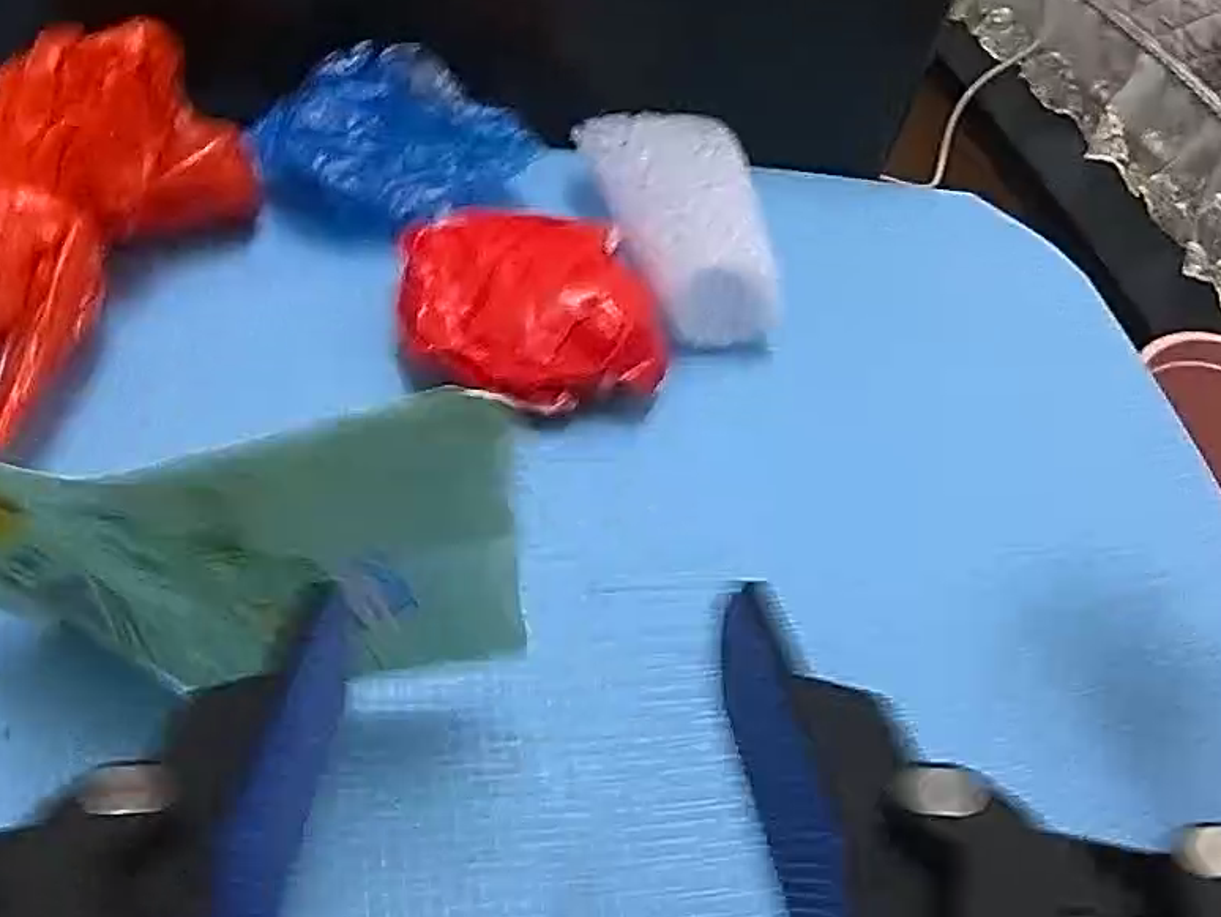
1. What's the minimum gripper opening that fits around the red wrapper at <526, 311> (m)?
0.072 m, roughly.
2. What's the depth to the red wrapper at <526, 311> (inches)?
Maybe 10.4 in.
